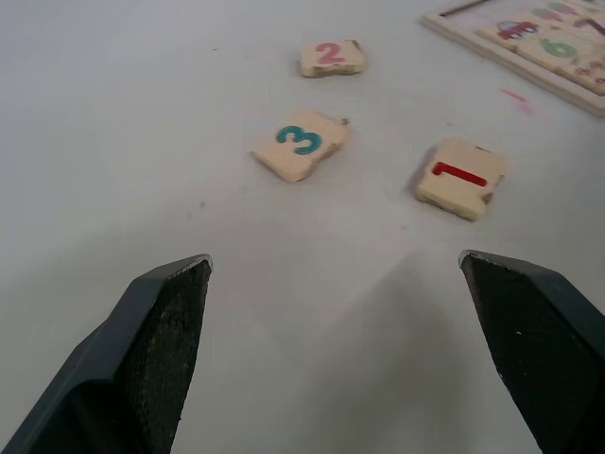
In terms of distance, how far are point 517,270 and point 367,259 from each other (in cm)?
5.8

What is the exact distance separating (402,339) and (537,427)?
45 mm

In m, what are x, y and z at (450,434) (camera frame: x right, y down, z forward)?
(0.037, 0.052, 0.093)

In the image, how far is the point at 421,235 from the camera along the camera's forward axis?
5.38 inches

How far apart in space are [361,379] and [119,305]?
0.228 ft

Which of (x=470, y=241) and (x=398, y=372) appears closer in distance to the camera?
(x=398, y=372)

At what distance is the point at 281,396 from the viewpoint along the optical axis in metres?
0.103

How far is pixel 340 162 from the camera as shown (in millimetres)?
161

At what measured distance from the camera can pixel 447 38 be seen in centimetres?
22.0

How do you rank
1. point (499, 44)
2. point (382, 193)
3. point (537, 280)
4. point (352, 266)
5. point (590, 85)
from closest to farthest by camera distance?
point (537, 280)
point (352, 266)
point (382, 193)
point (590, 85)
point (499, 44)

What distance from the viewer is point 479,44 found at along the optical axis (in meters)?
0.209

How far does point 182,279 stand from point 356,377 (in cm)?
5.8

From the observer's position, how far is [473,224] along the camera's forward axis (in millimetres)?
139

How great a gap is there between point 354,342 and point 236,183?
8.0 cm

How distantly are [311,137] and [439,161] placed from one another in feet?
0.178

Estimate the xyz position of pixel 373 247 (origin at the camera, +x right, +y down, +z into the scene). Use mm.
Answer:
(25, 7, 134)

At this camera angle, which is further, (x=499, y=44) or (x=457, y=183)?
(x=499, y=44)

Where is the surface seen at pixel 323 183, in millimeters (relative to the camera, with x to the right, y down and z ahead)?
(9, -18, 153)

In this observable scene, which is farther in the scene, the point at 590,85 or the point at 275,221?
the point at 590,85

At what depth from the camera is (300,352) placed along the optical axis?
0.111 m

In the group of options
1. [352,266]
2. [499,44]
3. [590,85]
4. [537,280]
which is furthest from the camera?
[499,44]

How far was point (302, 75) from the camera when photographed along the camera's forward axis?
0.203 metres

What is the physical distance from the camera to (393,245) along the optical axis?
0.134 meters
